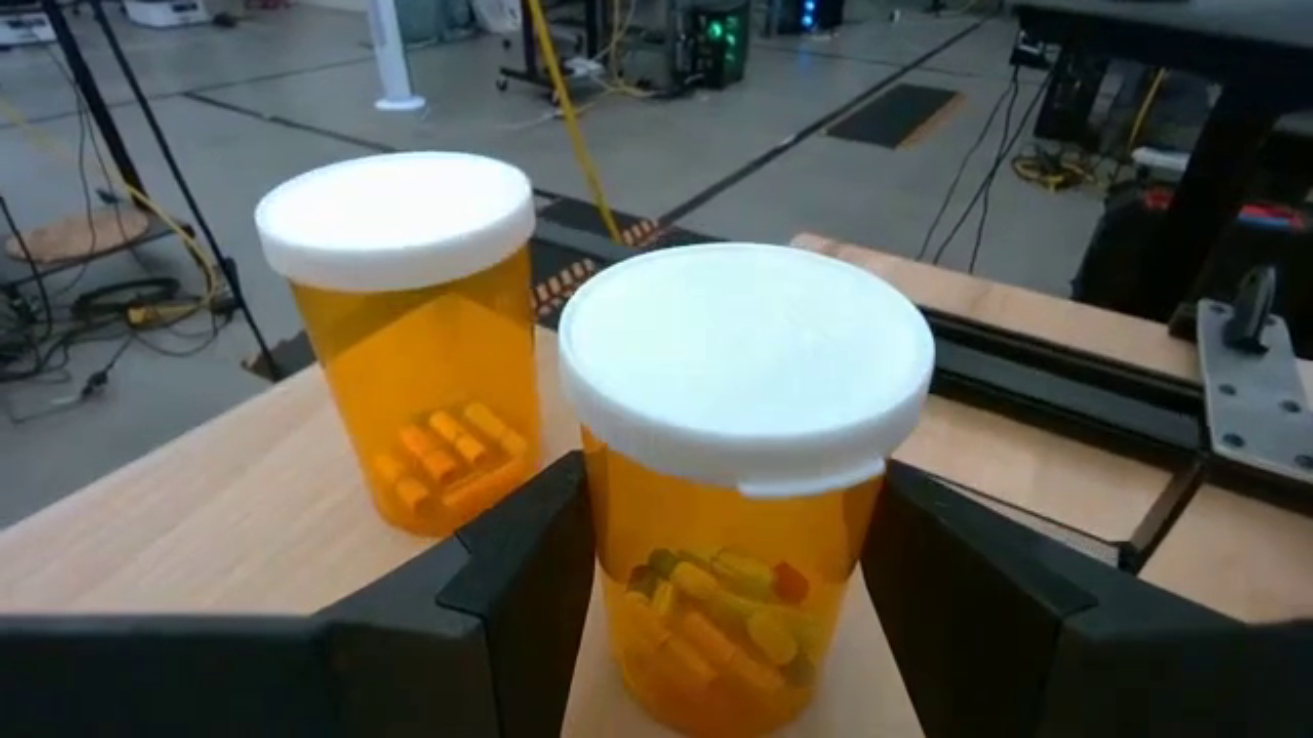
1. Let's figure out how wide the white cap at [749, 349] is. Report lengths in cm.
4.3
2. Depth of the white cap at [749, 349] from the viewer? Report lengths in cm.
7.6
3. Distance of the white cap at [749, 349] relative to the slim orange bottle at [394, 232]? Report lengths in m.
0.062
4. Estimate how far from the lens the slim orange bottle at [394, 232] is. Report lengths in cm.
10.4
